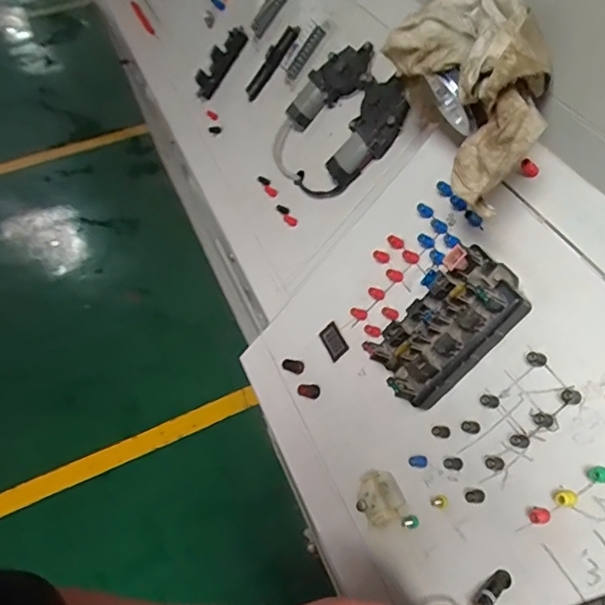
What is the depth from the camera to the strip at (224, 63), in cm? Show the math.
Opposite edges: (242, 27), (198, 96)
True size parallel to the image plane ≈ 14.7 cm
Size in the image = √((242 − 198)² + (96 − 27)²) = 82 px
Focal length ≈ 520 px
Depth = focal length × true size / size in the image = 520 × 14.7 / 82 = 93.2 cm
